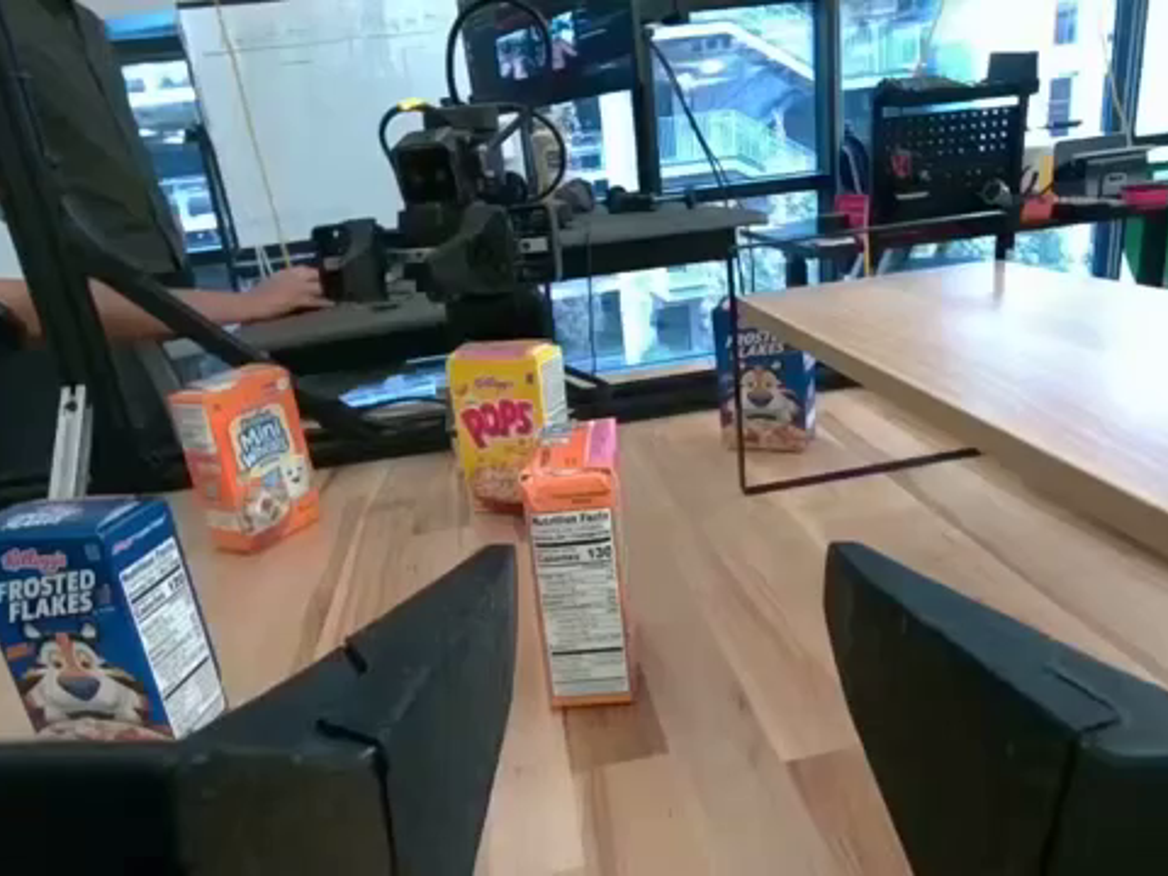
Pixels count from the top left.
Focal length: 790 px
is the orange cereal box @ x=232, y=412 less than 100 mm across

yes

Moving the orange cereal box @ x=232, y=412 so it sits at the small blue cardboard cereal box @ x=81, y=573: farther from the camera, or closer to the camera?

closer

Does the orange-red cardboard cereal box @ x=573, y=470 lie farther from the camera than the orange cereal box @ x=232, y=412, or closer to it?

closer

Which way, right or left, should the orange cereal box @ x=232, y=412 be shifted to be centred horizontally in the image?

right

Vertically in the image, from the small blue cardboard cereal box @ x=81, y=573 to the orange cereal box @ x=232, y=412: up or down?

up

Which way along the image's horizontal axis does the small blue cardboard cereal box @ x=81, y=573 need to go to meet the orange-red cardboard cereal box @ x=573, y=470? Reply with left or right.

right

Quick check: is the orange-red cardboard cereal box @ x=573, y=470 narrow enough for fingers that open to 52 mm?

yes

